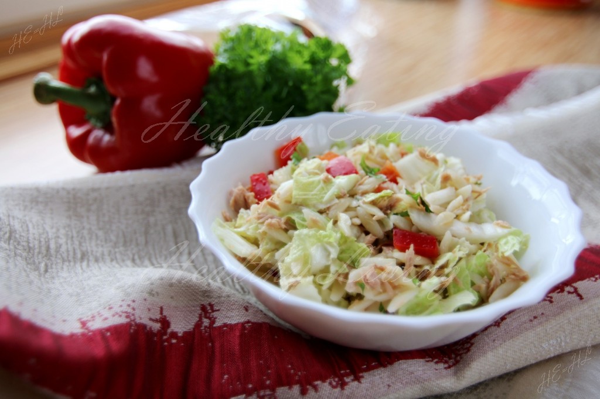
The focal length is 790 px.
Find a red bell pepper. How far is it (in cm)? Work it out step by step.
Pixel: (128, 93)
Endpoints: (39, 76), (191, 116)
Size in the image = √((191 - 39)² + (116 - 76)²) = 157 px
Real size ≈ 9.4 cm
Depth = focal length · real size / size in the image = 790 · 9.4 / 157 = 47.3 cm
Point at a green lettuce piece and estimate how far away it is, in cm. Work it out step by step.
Pixel: (319, 184)
Endpoints: (292, 185), (357, 181)
Size in the image = √((357 - 292)² + (185 - 181)²) = 65 px
Real size ≈ 2.9 cm
Depth = focal length · real size / size in the image = 790 · 2.9 / 65 = 35.2 cm
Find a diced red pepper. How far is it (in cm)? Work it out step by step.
Pixel: (417, 243)
Endpoints: (394, 235), (439, 250)
Size in the image = √((439 - 394)² + (250 - 235)²) = 47 px
Real size ≈ 2.1 cm
Depth = focal length · real size / size in the image = 790 · 2.1 / 47 = 35.3 cm
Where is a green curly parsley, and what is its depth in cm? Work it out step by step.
Pixel: (269, 81)
Endpoints: (196, 117), (347, 52)
Size in the image = √((347 - 196)² + (117 - 52)²) = 164 px
Real size ≈ 9.6 cm
Depth = focal length · real size / size in the image = 790 · 9.6 / 164 = 46.2 cm
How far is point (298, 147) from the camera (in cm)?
40.5
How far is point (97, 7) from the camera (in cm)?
57.0
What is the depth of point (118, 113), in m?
0.472
